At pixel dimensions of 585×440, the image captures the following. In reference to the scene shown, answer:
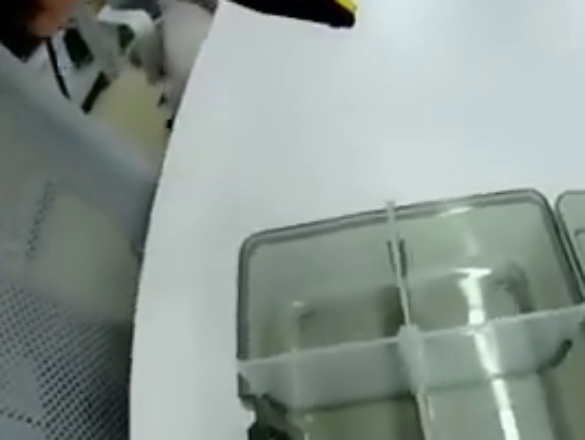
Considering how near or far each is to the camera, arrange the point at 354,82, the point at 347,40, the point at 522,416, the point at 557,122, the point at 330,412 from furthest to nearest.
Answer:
the point at 347,40, the point at 354,82, the point at 557,122, the point at 330,412, the point at 522,416

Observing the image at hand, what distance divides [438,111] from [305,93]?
0.089 meters

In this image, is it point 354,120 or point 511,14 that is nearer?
point 354,120

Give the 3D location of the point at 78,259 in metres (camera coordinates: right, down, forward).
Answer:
(-0.125, 0.015, 0.250)

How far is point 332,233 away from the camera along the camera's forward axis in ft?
0.563

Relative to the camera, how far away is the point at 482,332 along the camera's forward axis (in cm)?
12.6

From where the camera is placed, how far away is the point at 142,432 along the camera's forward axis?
193 mm

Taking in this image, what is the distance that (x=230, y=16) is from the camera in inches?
16.76

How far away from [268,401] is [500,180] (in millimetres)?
154

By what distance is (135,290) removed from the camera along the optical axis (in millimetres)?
270

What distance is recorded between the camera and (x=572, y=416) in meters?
0.134

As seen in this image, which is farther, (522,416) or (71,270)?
(71,270)

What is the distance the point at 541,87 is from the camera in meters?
0.256

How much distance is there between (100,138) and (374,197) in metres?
0.174

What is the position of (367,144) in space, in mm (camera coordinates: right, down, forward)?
(40, -42, 257)

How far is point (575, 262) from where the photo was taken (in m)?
0.140

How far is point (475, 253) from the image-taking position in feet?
0.585

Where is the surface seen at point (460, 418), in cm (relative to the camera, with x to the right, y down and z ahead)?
(6.1, 7.4, 15.4)

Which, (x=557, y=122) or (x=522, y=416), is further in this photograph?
(x=557, y=122)

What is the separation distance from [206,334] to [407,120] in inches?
6.27

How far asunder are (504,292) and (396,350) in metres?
0.074

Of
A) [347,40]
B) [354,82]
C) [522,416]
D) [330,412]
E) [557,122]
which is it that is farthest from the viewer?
[347,40]

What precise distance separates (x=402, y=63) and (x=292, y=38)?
102 mm
